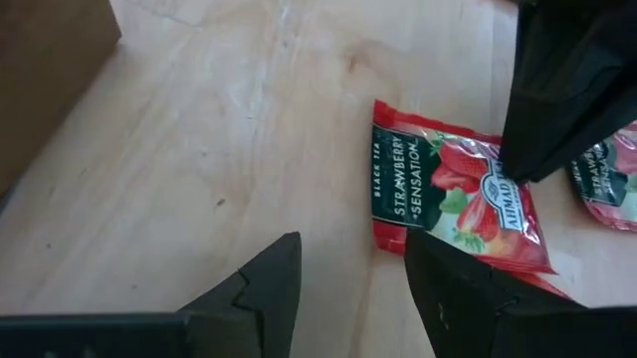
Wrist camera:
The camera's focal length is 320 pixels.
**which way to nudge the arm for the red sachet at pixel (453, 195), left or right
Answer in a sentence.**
Relative to my fingers, the red sachet at pixel (453, 195) is on my right.

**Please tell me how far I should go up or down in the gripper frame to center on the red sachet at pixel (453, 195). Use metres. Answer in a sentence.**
Looking through the wrist camera, the vertical separation between the gripper's forward line and the red sachet at pixel (453, 195) is 0.006 m up.

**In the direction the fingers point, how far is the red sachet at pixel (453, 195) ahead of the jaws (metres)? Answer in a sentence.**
Projected onto the approach axis, the distance from the fingertips to the red sachet at pixel (453, 195) comes to 0.025 m.

